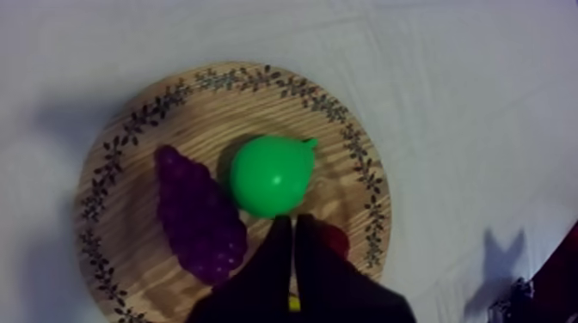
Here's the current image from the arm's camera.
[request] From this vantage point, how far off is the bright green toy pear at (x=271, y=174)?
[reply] 269mm
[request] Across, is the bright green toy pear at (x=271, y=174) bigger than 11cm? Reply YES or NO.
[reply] NO
